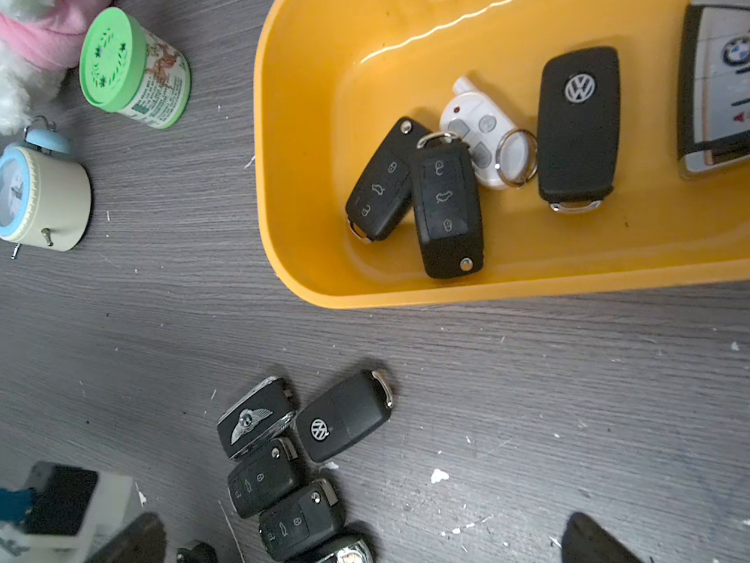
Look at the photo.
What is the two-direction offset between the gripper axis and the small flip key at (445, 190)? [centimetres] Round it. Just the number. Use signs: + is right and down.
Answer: (3, -4)
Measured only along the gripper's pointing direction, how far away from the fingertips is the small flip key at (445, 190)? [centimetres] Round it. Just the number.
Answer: 14
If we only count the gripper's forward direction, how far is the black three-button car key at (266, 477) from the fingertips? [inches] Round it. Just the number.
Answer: 5
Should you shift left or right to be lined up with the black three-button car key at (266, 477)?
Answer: left
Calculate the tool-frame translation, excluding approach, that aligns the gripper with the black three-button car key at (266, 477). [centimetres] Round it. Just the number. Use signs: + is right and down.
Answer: (-8, 13)
